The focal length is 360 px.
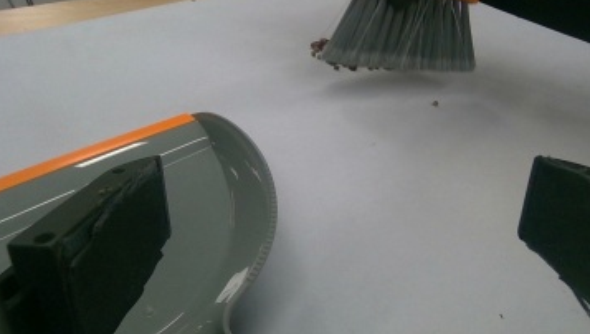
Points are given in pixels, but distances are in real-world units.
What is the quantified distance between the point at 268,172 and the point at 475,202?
0.144 metres

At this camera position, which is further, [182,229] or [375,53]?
[375,53]

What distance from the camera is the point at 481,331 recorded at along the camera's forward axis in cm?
17.3

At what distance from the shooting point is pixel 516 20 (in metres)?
0.509

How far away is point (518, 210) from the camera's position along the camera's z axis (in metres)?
0.235

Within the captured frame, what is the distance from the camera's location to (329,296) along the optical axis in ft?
0.580

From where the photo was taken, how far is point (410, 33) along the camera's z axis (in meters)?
0.283

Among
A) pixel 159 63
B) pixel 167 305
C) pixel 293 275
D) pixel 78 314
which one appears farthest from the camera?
pixel 159 63

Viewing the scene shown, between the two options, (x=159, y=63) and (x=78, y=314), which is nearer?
(x=78, y=314)

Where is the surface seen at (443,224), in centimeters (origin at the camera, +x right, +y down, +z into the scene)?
(9.2, 3.5, 21.9)

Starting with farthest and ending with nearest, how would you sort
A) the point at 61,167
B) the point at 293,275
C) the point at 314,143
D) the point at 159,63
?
the point at 159,63 → the point at 314,143 → the point at 61,167 → the point at 293,275

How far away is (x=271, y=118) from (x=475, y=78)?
229mm

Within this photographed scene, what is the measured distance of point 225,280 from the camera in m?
0.169

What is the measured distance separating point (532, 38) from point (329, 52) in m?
0.352

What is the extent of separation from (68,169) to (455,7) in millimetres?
306

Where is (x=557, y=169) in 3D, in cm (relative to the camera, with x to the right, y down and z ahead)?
(5.8, 0.1, 7.6)

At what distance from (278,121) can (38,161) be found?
0.502 feet

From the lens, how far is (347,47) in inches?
11.03

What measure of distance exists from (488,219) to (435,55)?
14.4cm

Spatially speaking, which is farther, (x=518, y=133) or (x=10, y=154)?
(x=518, y=133)

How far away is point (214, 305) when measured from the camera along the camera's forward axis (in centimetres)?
15.9

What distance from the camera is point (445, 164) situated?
260 millimetres

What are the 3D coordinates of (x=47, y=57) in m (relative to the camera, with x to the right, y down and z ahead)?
(-0.202, -0.090, 0.295)
